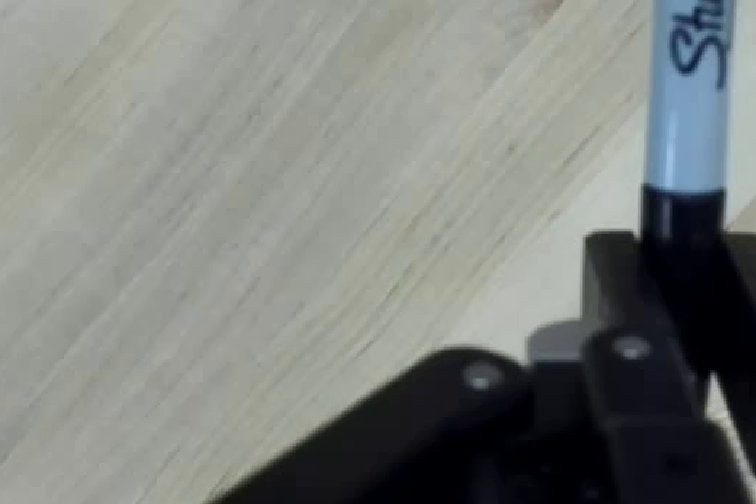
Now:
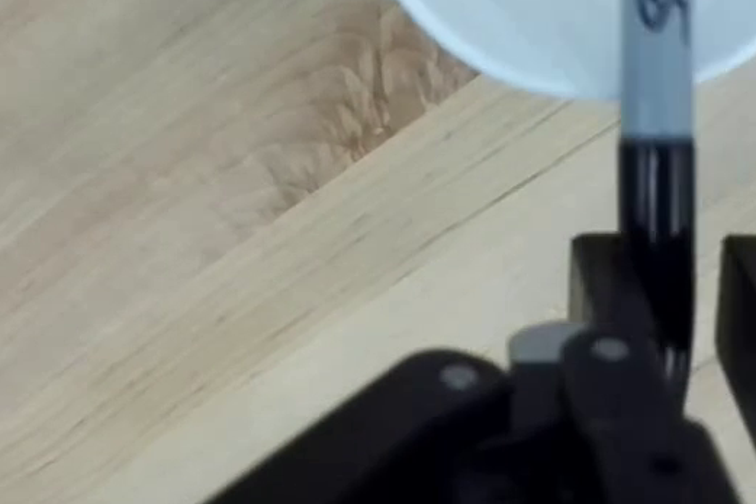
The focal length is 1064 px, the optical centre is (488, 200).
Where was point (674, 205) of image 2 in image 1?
moved
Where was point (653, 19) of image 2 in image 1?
moved
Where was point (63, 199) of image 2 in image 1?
[350, 25]
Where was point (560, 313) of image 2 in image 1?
out of view
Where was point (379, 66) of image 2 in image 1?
out of view
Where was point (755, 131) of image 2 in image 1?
out of view
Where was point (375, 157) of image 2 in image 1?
out of view
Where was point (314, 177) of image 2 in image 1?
out of view
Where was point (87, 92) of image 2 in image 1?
out of view
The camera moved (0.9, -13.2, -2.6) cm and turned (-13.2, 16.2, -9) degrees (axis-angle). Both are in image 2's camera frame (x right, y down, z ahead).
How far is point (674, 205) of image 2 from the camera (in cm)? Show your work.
Match in image 1: it moved, so can't triangulate
Depth by eye ~ 16.1 cm
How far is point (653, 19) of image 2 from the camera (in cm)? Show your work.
Match in image 1: it moved, so can't triangulate
Depth by eye ~ 16.2 cm
